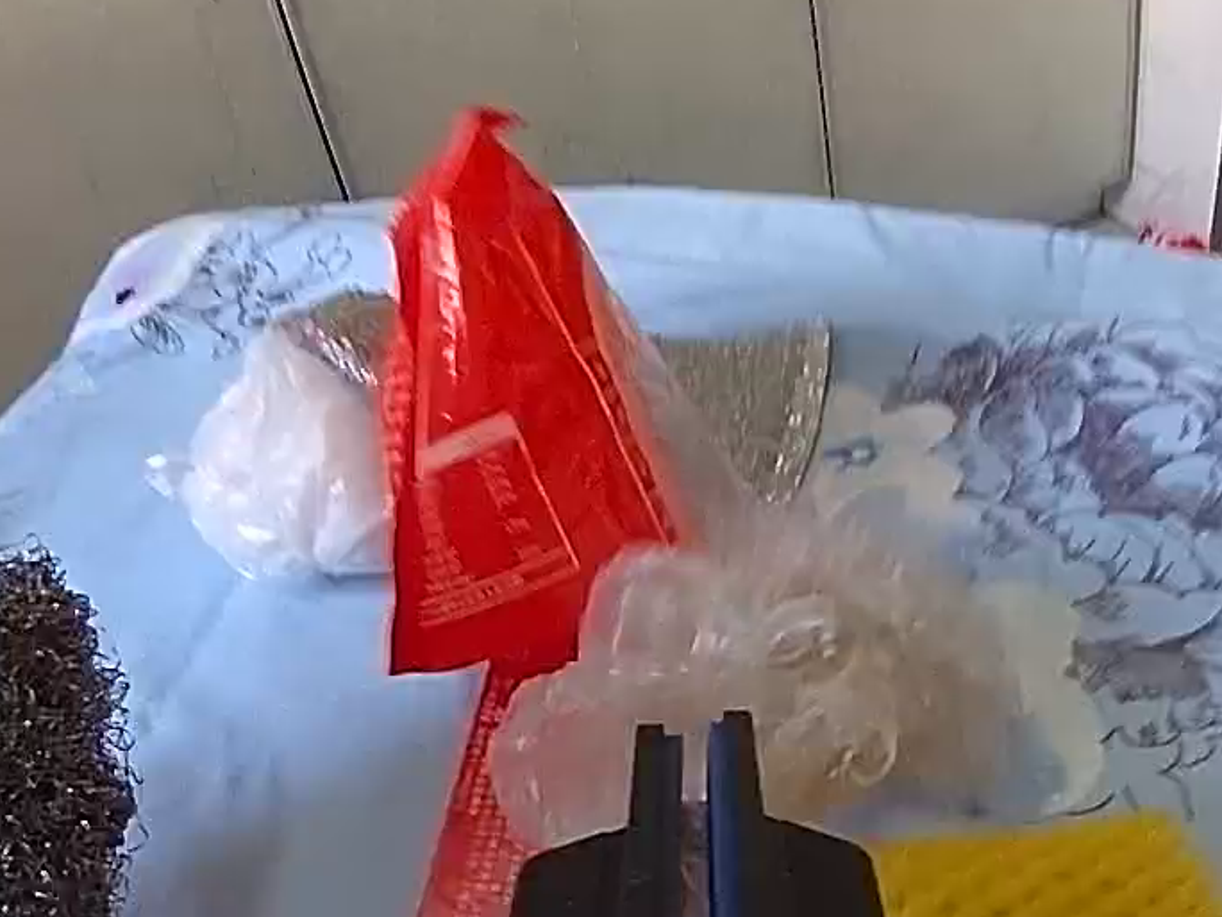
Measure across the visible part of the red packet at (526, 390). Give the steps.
Real size: about 4.5 cm
Endpoints: (383, 395), (633, 387)
Size in pixels = sqrt((633 - 383)^2 + (395 - 387)^2) = 250 px
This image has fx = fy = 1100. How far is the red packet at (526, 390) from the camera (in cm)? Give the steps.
Depth = focal length * real size / size in pixels = 1100 * 4.5 / 250 = 19.8 cm
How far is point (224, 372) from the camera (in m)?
0.35
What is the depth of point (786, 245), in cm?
32.1
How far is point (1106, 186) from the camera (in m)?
1.11
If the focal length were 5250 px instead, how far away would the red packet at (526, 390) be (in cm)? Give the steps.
Depth = focal length * real size / size in pixels = 5250 * 4.5 / 250 = 94.5 cm
